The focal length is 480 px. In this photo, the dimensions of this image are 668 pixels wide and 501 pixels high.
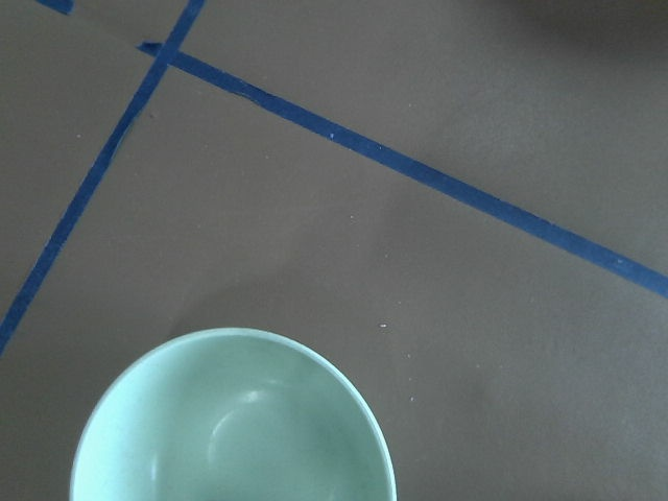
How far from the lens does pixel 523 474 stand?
0.233 meters

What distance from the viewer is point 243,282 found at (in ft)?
0.849

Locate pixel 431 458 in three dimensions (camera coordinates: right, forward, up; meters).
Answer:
(0.047, 0.237, -0.103)

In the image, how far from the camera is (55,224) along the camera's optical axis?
10.84 inches

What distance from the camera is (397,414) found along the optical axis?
0.793ft

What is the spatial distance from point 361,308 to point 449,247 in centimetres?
5.6

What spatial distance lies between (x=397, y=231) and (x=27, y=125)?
0.747 ft

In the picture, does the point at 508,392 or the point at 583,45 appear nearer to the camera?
the point at 508,392

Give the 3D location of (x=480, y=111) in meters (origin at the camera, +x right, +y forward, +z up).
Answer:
(0.079, 0.261, 0.075)

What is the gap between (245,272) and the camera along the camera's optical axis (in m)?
0.259

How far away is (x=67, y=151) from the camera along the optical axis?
282 millimetres

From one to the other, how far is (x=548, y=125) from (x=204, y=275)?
0.659 ft

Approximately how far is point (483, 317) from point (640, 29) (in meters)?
0.179

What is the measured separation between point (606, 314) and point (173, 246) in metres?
0.228

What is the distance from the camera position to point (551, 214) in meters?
0.250

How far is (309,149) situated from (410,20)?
0.094 meters

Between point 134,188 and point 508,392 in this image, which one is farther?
point 134,188

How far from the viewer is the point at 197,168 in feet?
0.889

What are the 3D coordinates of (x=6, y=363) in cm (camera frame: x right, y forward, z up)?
(-18.1, 26.5, -6.3)

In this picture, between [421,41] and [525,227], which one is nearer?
[525,227]

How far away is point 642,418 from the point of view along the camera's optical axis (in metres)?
0.232
